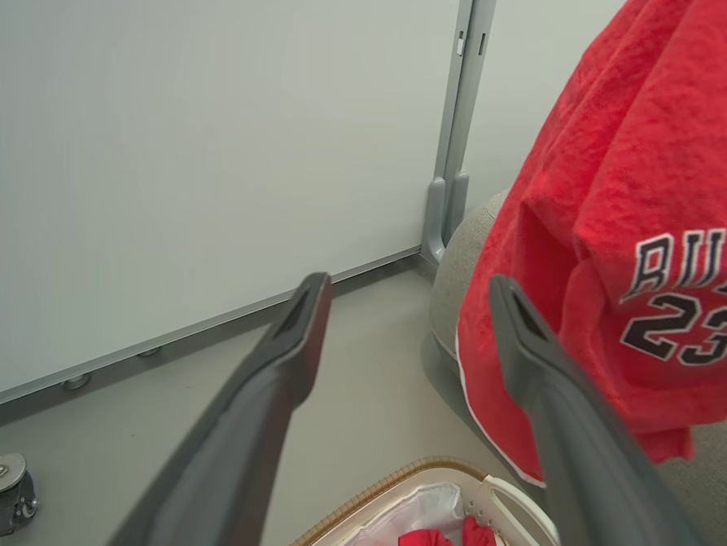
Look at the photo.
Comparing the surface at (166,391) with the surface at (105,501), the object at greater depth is the surface at (166,391).
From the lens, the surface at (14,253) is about 46 cm away.
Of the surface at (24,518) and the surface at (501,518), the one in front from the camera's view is the surface at (501,518).
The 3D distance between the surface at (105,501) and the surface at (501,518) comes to 48 cm.
